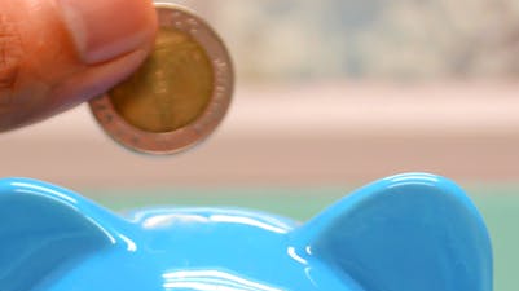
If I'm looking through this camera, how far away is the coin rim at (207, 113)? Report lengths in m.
0.404
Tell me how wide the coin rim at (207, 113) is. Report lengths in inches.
1.0
